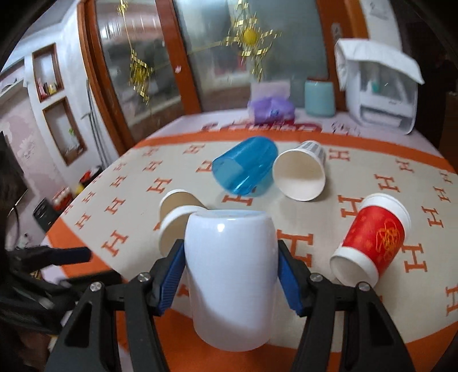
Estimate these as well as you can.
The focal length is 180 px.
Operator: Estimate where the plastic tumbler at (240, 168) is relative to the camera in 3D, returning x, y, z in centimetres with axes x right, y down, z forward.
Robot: (1.5, -3.7, 22.7)
